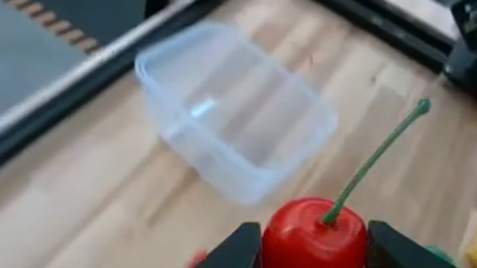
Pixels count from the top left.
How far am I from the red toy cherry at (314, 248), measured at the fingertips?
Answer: About 1.3 cm
